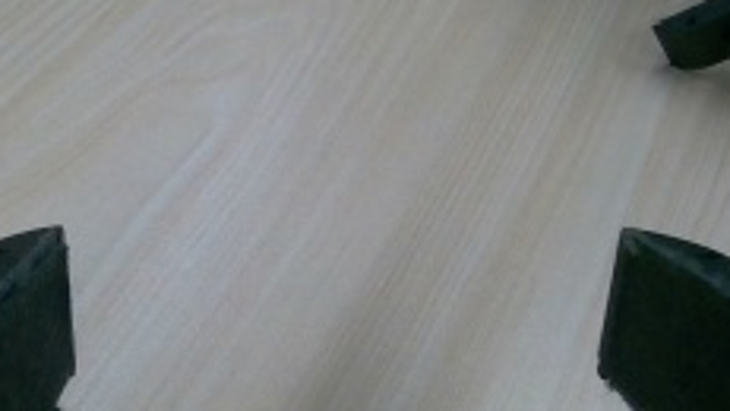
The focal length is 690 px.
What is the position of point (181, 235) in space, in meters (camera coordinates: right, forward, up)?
(-0.053, 0.194, -0.009)

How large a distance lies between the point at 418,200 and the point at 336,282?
3.9 centimetres

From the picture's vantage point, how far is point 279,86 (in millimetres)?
230

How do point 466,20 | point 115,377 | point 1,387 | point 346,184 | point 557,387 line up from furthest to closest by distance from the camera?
point 466,20, point 346,184, point 557,387, point 115,377, point 1,387

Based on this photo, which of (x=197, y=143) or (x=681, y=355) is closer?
(x=681, y=355)

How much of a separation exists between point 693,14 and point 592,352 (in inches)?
4.88

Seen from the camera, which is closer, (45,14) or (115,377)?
(115,377)

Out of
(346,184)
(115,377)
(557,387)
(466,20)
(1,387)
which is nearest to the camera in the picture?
(1,387)

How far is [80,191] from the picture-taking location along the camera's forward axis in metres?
0.195

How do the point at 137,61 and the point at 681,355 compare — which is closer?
the point at 681,355

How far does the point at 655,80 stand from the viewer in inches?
10.28

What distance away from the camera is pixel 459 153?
0.228 m

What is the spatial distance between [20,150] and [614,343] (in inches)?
6.94

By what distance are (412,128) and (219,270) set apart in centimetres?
8.2

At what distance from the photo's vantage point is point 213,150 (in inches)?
8.32

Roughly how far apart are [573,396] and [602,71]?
125 millimetres

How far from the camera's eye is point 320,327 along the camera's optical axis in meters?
0.187

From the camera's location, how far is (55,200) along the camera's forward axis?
0.630ft

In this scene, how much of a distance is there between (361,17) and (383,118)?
1.88 inches

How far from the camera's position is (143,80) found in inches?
8.71

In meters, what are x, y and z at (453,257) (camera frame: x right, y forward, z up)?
(0.025, 0.207, -0.015)

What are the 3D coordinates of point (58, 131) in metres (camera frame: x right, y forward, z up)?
(-0.096, 0.205, 0.023)

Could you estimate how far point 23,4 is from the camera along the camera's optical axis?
230 mm
